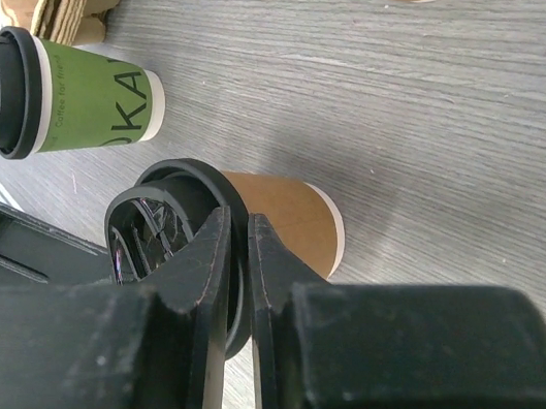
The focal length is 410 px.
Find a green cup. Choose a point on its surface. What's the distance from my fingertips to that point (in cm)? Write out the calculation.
Where the fingertips would meet: pixel (238, 223), depth ~ 14.9 cm
Green cup: pixel (45, 96), depth ~ 25.2 cm
Forward = object depth - fingertip depth = 25.2 - 14.9 = 10.3 cm
Right of the fingertips ~ -12.3 cm
Down from the fingertips ~ -6.7 cm
Distance = sqrt(forward**2 + right**2 + down**2) = sqrt(10.3**2 + (-12.3)**2 + (-6.7)**2) = 17.4 cm
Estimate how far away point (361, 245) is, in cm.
21.5
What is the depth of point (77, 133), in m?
0.281
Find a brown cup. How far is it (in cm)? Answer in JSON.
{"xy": [304, 218], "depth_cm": 19.5}
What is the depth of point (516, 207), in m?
0.165
